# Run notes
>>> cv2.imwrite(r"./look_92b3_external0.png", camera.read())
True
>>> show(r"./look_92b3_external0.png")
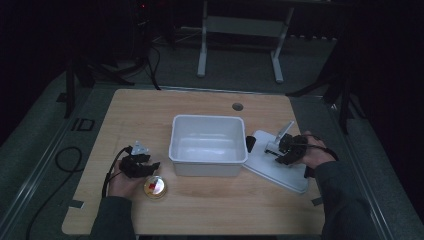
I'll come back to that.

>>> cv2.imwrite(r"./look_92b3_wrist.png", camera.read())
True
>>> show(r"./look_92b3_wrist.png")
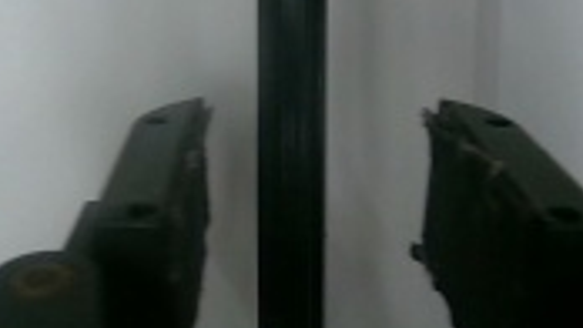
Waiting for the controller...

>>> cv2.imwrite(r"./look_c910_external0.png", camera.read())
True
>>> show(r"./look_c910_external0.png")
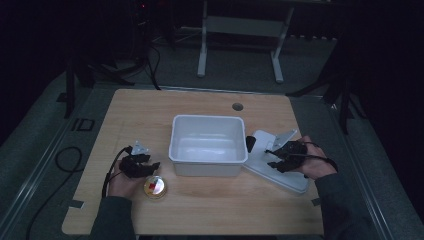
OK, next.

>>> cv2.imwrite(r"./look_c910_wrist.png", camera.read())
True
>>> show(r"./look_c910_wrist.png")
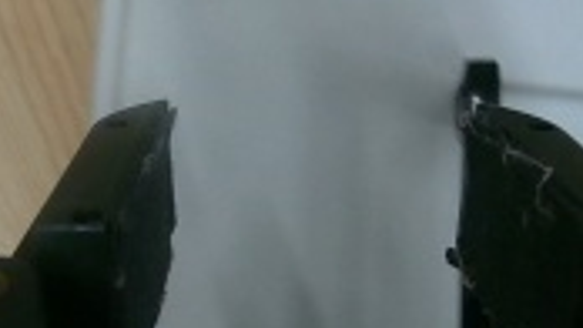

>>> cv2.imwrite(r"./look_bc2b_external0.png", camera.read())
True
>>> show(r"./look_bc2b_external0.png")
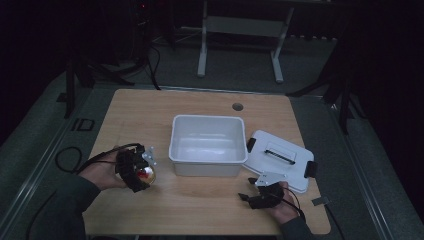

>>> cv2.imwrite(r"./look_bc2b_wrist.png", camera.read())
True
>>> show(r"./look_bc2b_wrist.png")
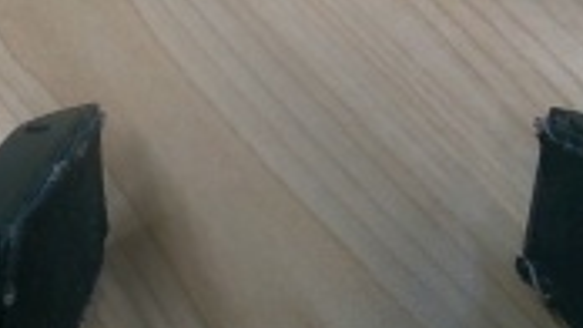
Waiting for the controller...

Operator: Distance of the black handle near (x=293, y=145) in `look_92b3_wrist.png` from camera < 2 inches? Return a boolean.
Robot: False
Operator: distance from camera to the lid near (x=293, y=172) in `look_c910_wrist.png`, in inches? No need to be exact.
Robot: 7 inches.
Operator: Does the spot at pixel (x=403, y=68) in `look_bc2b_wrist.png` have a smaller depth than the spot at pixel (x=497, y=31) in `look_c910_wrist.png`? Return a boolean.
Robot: True
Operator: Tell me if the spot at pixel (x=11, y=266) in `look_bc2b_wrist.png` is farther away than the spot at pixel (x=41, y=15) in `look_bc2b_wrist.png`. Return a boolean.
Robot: False
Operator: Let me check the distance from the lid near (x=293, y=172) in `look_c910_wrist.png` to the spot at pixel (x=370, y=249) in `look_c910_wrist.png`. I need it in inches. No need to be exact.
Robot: 1 inch.
